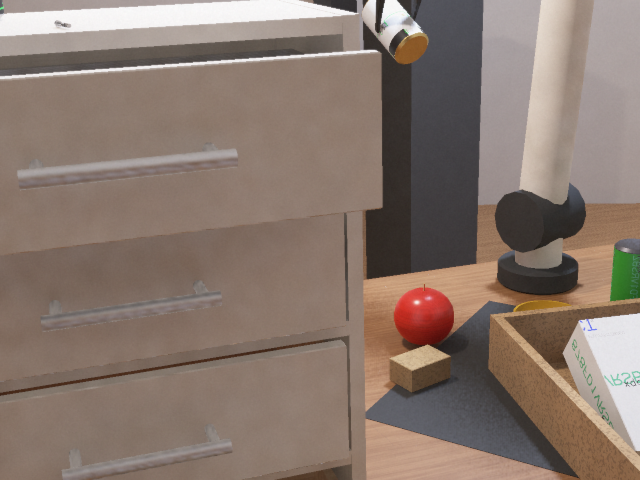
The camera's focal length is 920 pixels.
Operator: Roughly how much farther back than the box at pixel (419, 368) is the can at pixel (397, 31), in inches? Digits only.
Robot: 16.5
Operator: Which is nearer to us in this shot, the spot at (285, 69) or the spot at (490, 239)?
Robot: spot at (285, 69)
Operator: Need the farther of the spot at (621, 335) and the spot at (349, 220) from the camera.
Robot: spot at (621, 335)
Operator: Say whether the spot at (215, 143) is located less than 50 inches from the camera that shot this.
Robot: Yep.
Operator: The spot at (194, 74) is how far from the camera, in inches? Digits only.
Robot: 21.2
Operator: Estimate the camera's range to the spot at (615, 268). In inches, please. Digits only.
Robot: 47.9
